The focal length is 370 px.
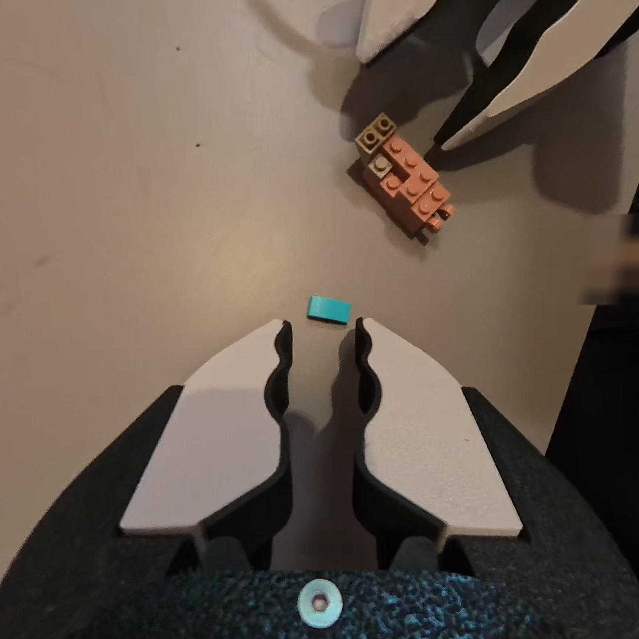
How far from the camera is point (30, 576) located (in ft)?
0.17

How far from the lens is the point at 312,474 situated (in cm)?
14.4

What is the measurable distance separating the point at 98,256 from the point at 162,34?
88 millimetres

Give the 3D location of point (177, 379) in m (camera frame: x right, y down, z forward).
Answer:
(-0.054, 0.024, 0.139)

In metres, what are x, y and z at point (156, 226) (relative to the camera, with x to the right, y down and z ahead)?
(-0.061, -0.034, 0.144)

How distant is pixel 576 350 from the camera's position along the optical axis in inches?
6.75

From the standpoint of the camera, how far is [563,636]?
42mm

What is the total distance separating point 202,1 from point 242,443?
17.1 cm

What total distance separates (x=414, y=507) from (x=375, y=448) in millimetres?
15

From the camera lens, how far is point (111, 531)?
5.8cm

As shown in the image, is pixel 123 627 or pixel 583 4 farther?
pixel 583 4

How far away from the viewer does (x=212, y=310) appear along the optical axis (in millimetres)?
145

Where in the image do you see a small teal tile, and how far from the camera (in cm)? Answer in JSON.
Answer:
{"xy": [329, 309], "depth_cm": 14.9}

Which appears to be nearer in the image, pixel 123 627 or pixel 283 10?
pixel 123 627

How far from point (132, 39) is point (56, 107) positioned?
3.8 centimetres

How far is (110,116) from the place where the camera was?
14.5 centimetres

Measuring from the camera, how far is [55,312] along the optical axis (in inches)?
5.30

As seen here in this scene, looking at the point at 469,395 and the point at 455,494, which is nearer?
the point at 455,494
